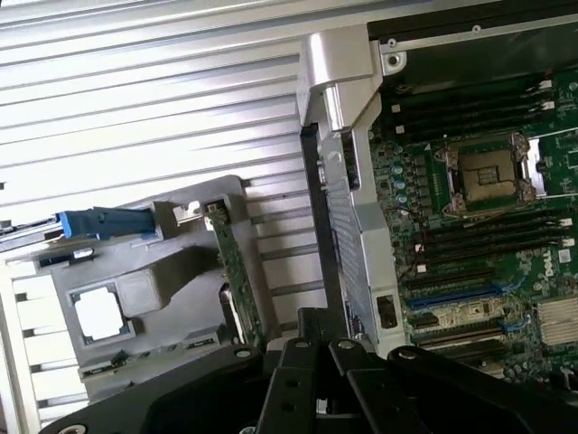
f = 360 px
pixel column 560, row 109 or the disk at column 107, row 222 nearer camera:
the disk at column 107, row 222
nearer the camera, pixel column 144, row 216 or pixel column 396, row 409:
pixel column 396, row 409
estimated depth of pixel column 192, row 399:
8.8 cm
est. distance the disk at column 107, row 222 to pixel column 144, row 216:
7.0 cm
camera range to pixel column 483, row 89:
35.1 cm
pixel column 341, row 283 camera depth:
35.8 cm
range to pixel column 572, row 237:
36.3 cm
